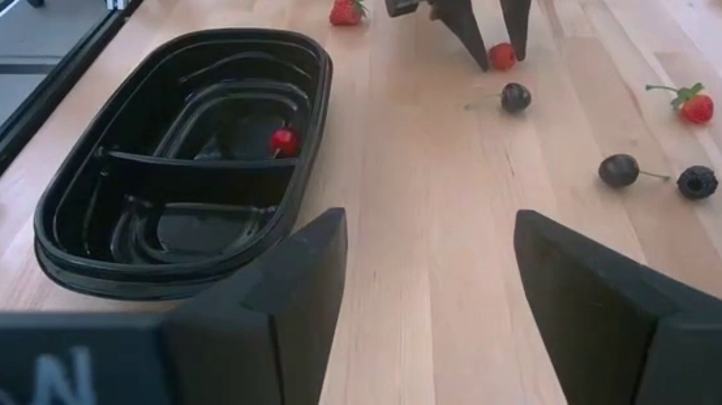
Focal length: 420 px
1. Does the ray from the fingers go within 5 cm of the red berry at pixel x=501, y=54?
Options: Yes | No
No
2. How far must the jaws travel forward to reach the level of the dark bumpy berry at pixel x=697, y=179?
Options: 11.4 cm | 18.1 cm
18.1 cm
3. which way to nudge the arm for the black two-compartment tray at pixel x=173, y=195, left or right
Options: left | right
left
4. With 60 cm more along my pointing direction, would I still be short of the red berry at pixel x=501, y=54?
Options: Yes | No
No
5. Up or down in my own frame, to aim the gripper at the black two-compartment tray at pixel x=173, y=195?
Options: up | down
down
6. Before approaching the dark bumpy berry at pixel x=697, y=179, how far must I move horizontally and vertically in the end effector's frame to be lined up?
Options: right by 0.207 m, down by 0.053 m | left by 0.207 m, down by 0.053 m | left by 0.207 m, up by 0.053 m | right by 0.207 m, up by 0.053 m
right by 0.207 m, down by 0.053 m
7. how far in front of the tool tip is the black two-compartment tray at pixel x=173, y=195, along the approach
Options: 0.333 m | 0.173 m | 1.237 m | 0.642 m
0.173 m
